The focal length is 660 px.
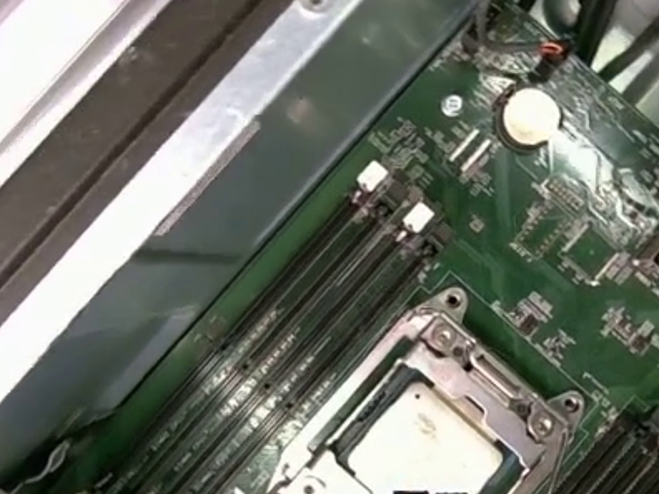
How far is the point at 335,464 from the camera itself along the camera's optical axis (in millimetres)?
227

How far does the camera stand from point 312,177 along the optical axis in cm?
22.1

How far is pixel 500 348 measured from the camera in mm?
231

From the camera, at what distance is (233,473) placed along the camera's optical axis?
0.234 m

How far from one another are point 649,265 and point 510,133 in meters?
0.068

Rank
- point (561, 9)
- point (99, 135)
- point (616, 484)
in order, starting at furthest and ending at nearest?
point (561, 9), point (616, 484), point (99, 135)

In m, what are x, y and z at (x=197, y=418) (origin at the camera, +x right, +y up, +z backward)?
(-0.046, -0.060, -0.235)

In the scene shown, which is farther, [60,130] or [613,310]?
[613,310]

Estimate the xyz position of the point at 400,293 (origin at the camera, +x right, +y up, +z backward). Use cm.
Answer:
(2.5, -1.6, -22.8)

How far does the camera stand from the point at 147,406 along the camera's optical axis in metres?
0.237

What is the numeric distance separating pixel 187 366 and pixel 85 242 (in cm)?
15.6

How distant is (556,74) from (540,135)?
2.5 centimetres

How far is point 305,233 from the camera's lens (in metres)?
0.234

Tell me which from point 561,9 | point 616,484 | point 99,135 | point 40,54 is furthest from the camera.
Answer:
point 40,54

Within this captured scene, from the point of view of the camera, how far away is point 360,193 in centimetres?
23.0

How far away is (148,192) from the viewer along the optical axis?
8.8 cm

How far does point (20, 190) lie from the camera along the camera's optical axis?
0.087 m

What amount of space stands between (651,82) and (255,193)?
0.554ft

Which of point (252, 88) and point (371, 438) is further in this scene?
point (371, 438)

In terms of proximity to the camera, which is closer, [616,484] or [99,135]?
[99,135]

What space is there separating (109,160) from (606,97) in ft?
0.648

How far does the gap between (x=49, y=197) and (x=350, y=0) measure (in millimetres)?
47

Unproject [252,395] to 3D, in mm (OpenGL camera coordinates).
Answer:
(-27, -52, -233)
